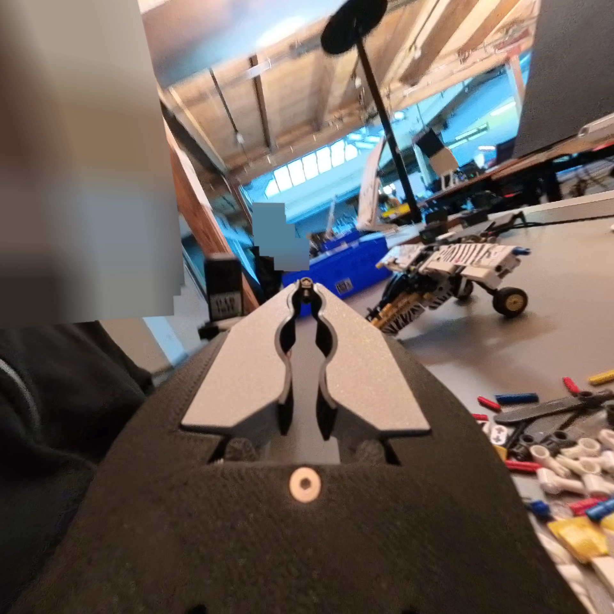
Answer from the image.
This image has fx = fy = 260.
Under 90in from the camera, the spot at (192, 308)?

No.

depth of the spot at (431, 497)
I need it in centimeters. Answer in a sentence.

In camera coordinates, the spot at (431, 497) has a depth of 4.8cm.

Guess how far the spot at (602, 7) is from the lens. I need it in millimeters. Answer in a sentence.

From the viewpoint of this photo, the spot at (602, 7) is 317mm away.

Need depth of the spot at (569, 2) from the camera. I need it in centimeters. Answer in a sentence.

The spot at (569, 2) is at a depth of 35.6cm.

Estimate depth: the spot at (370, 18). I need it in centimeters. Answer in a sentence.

The spot at (370, 18) has a depth from the camera of 149.1cm.

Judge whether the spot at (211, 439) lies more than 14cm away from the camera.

No.

